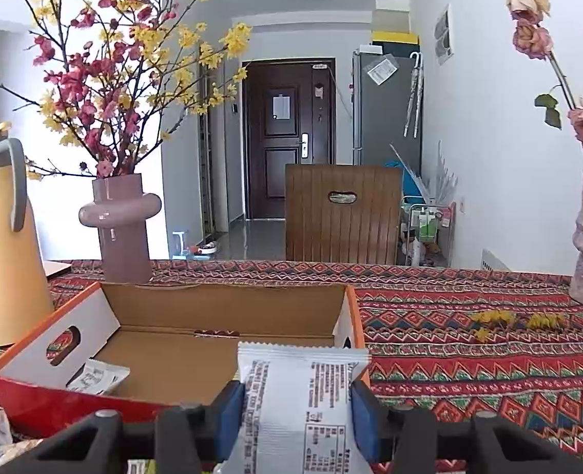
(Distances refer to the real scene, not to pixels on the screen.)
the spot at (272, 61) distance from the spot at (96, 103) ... 447 cm
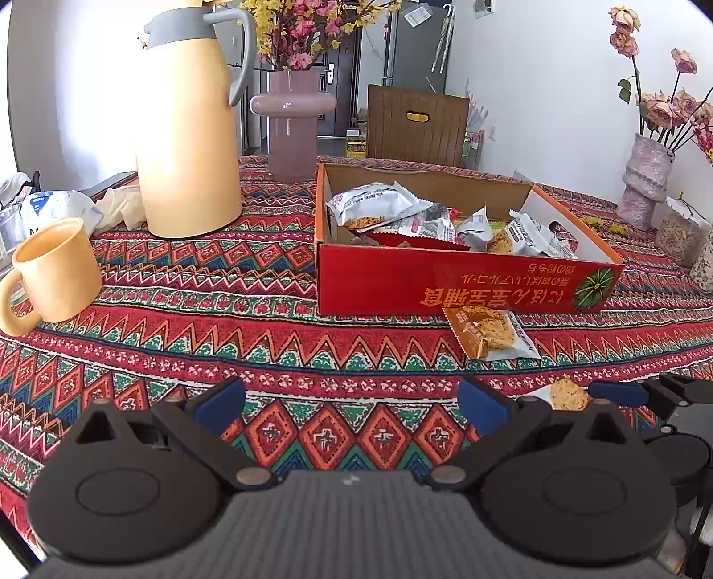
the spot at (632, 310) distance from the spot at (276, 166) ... 60 cm
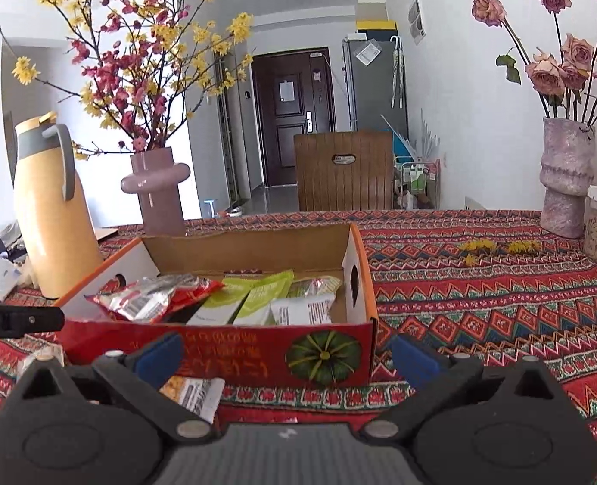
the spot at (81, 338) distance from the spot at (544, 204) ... 82 cm
